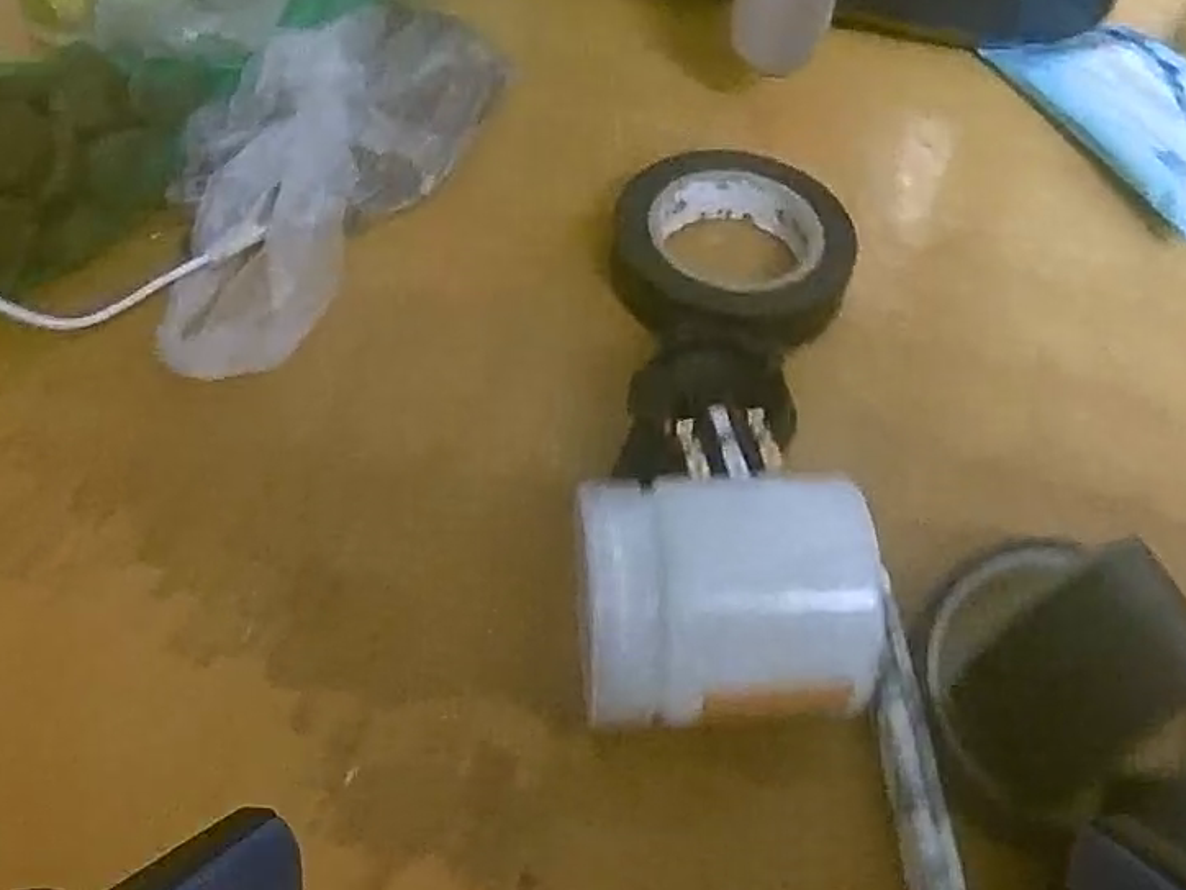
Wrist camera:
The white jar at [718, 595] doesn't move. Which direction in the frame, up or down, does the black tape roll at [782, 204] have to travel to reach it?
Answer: down
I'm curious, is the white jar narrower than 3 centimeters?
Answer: no
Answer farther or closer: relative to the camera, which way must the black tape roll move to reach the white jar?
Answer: closer
